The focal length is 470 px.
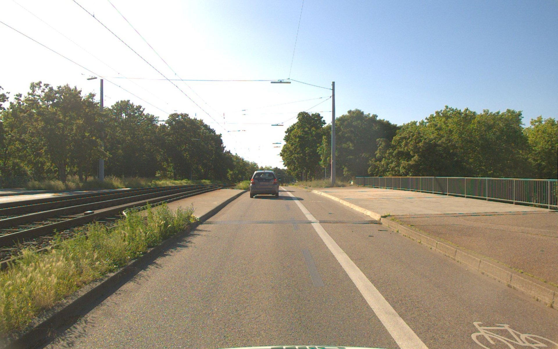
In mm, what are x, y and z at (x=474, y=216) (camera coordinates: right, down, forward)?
(5620, 1258, 13838)

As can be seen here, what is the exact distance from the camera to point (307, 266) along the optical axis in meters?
7.61

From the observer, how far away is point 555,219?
12.8m

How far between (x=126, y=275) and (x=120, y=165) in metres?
75.5

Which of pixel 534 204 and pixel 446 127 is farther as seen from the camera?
pixel 446 127

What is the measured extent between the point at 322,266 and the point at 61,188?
36076mm

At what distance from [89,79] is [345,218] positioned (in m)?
29.6

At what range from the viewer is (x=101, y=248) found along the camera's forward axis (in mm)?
7383

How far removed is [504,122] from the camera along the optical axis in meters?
60.5

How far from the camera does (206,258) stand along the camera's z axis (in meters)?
8.20

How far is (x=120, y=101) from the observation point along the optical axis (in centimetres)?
7970

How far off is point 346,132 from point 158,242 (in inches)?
2227

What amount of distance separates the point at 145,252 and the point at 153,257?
254 mm

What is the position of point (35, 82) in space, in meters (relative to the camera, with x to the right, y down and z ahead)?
(-20.43, -7.00, 38.71)

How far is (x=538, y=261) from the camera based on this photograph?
7.20 m

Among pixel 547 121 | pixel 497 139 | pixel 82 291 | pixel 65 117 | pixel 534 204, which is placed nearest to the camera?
pixel 82 291

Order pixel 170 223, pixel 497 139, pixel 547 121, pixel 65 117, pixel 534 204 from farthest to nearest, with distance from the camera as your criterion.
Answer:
pixel 547 121 > pixel 497 139 > pixel 65 117 > pixel 534 204 > pixel 170 223

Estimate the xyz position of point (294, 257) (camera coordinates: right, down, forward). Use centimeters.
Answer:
(19, 145, 835)

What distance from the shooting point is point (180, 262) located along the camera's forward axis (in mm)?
7852

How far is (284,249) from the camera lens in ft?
30.1

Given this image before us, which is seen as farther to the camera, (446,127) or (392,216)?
(446,127)

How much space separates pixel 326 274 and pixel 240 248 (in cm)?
272
